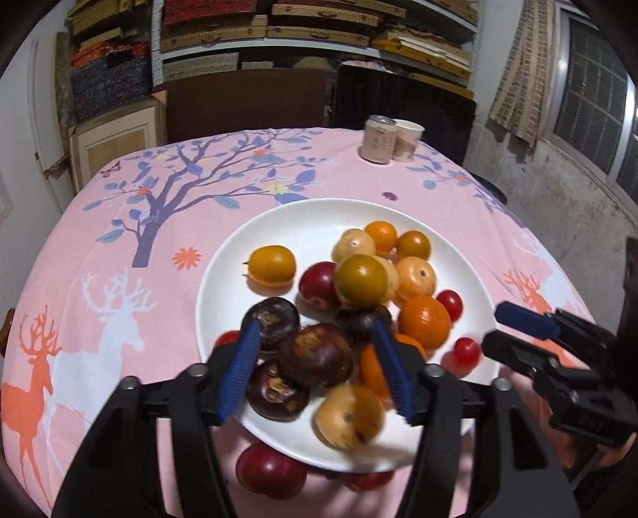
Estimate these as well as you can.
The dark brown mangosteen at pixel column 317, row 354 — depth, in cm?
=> 12.2 centimeters.
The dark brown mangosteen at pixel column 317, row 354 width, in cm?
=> 4.1 centimeters.
